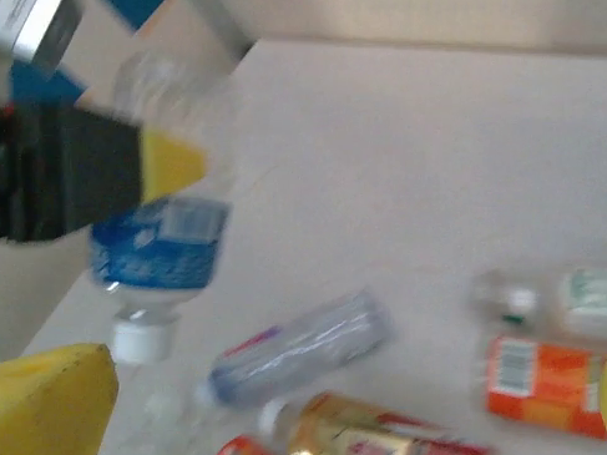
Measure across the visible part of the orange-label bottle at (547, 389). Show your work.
Actual span ≈ 5.1 cm
Opposite edges: (541, 424), (556, 346)
Span in the image = √((556 − 541)² + (424 − 346)²) = 79 px
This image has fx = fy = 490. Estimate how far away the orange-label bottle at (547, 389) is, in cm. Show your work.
Distance from the camera = focal length × actual span / span in the image = 490 × 5.1 / 79 = 31.6 cm
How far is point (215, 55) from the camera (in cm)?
83.3
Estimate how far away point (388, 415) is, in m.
0.35
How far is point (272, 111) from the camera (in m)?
0.69
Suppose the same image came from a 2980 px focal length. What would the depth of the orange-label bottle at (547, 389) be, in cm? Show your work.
Distance from the camera = focal length × actual span / span in the image = 2980 × 5.1 / 79 = 192.4 cm
